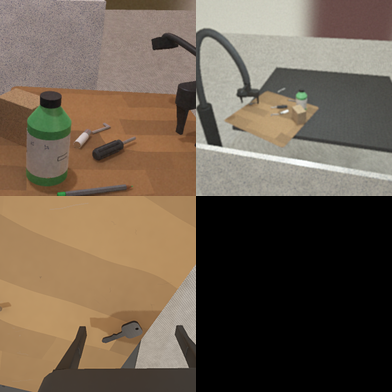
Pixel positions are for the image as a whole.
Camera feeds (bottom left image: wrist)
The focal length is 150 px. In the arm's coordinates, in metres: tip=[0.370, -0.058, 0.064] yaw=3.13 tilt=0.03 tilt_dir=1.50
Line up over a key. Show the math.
Key: pixel (126, 331)
Where the gripper would land: (130, 320)
Gap right in the picture ≈ -0.005 m
Gap up in the picture ≈ -0.014 m
Picture right, in the arm's axes = (cos(yaw), sin(yaw)) = (cos(3.13), sin(3.13)) = (-1.000, 0.012)
Picture up, in the arm's axes = (-sin(yaw), cos(yaw)) = (-0.012, -1.000)
Move = gap right × picture right + gap up × picture up = -0.005 × (-1.000, 0.012) + (-0.014) × (-0.012, -1.000) = (0.005, 0.014) m
Goal = tip + move = (0.370, -0.058) + (0.005, 0.014) = (0.375, -0.044) m
Length of the move = √(0.005² + 0.014²) = 0.015 m
Lined up to begin with (within 0.02 m)? 0.015 < 0.02, so yes
